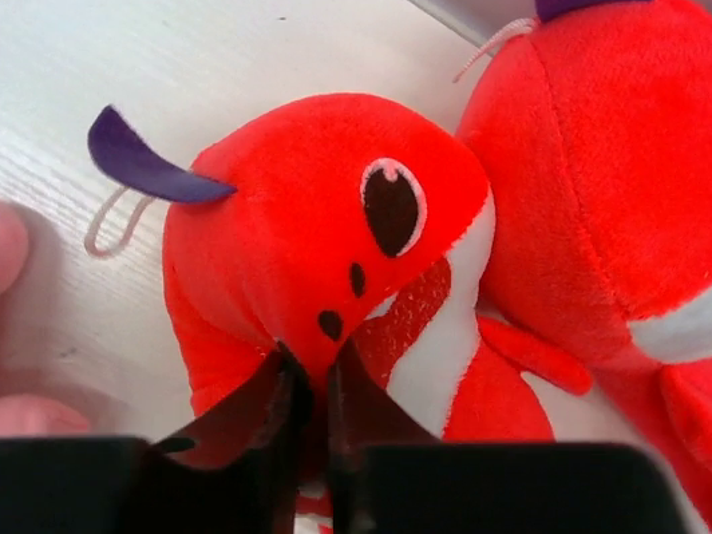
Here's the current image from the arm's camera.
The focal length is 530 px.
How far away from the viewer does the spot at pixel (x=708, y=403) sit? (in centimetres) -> 17.1
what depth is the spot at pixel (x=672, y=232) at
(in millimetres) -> 132
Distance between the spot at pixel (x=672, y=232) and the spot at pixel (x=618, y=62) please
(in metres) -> 0.044
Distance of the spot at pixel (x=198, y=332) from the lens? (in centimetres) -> 14.0
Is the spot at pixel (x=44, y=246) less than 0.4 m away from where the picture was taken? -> Yes
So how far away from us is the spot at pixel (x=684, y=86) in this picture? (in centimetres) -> 13.2
